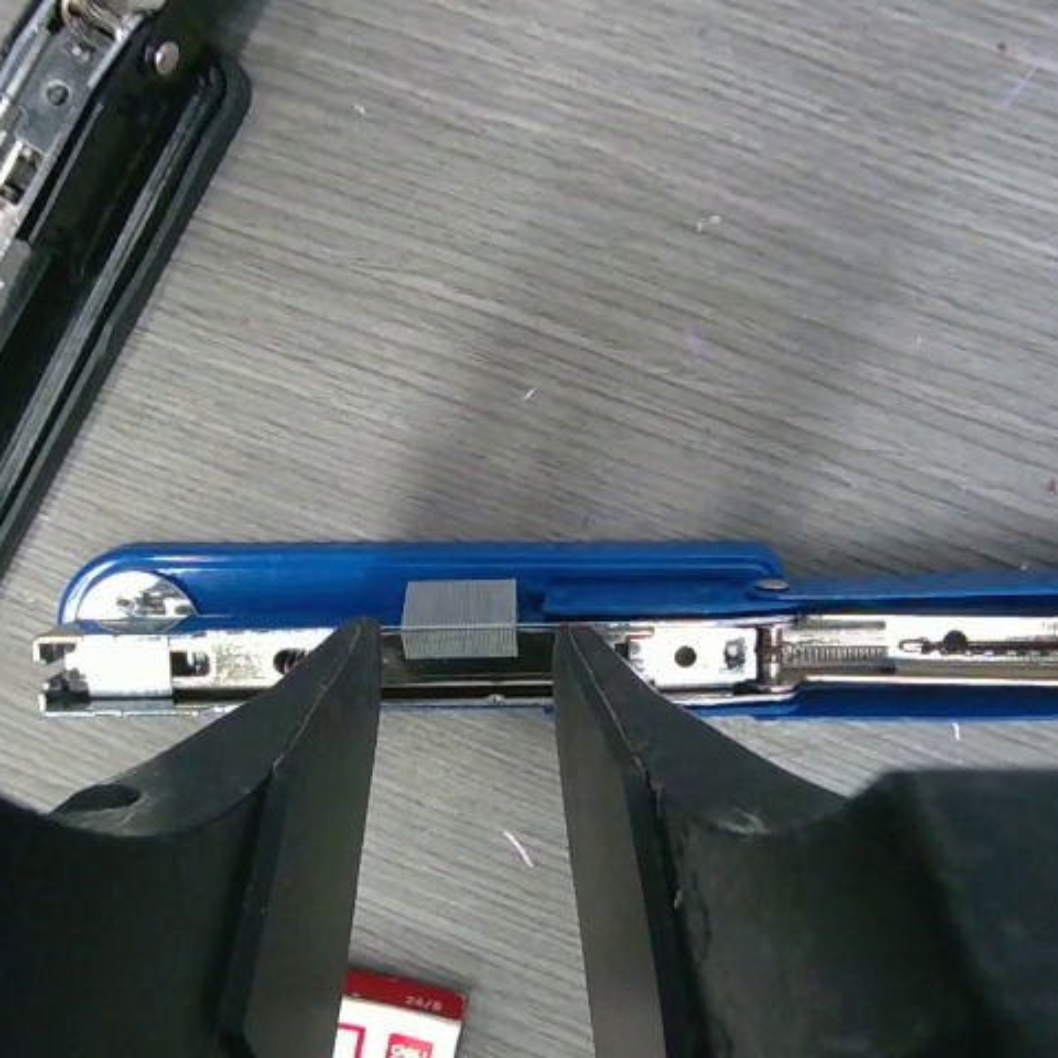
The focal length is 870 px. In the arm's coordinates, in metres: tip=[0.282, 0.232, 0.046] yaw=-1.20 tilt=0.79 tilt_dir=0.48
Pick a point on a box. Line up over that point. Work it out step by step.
Box: at (393, 1019)
Spot straight below the gripper: (468, 635)
Error right in the image ~ -0.019 m
Error up in the image ~ -0.090 m
Image right, in the arm's axes = (cos(yaw), sin(yaw)) = (cos(-1.20), sin(-1.20)) = (0.362, -0.932)
Image up, in the arm's axes = (-sin(yaw), cos(yaw)) = (0.932, 0.362)
Move = error right * image right + error up * image up = -0.019 * (0.362, -0.932) + (-0.090) * (0.932, 0.362) = (-0.091, -0.015) m
New position = tip + move = (0.282, 0.232) + (-0.091, -0.015) = (0.191, 0.217) m
Distance to move = sqrt((-0.091)**2 + (-0.015)**2) = 0.092 m
Lined up already (within 0.02 m)? 0.092 >= 0.02, so no
